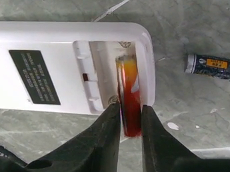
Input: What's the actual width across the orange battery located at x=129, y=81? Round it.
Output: 0.01 metres
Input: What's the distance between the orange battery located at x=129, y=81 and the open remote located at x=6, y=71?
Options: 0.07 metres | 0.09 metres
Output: 0.07 metres
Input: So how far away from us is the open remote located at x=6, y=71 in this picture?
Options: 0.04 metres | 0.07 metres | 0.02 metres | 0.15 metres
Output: 0.15 metres
